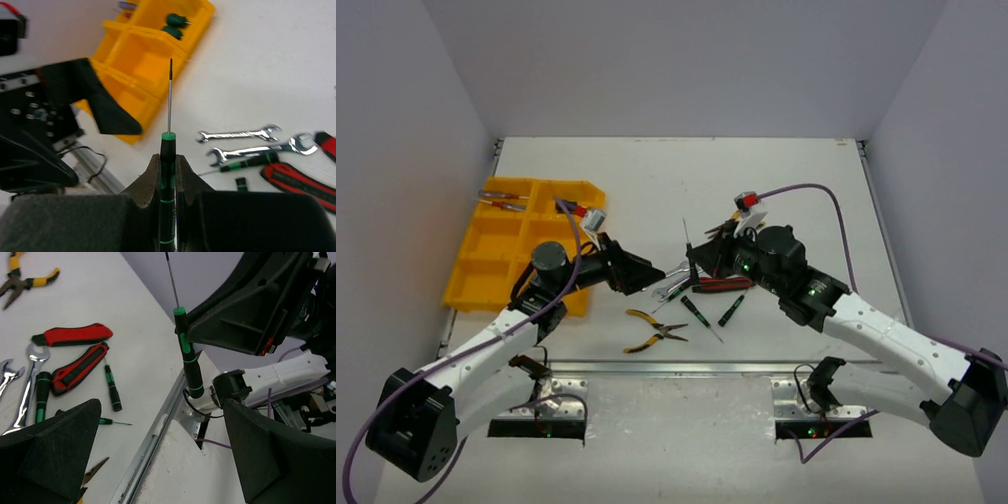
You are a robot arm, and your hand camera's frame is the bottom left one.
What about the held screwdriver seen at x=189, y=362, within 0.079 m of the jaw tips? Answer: yes
